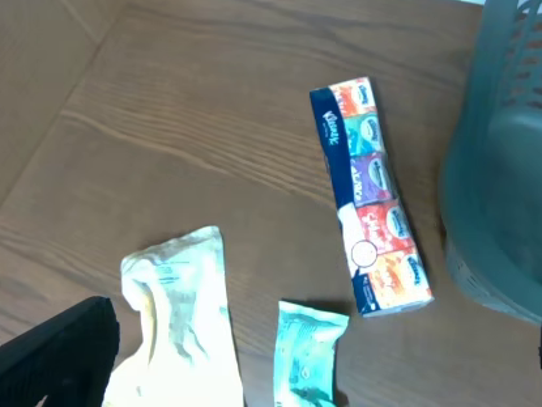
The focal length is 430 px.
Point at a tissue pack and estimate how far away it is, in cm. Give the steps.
Position in the image: (372, 216)
Edge pixels: (340, 82), (397, 312)
Span in the image = √((397 - 340)² + (312 - 82)²) = 237 px
Physical span ≈ 27.0 cm
Depth = focal length · physical span / span in the image = 430 · 27.0 / 237 = 49.0 cm
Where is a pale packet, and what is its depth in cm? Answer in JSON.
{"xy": [183, 309], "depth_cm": 46.7}
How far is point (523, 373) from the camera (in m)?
0.427
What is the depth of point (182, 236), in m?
0.529
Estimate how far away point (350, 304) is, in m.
0.474
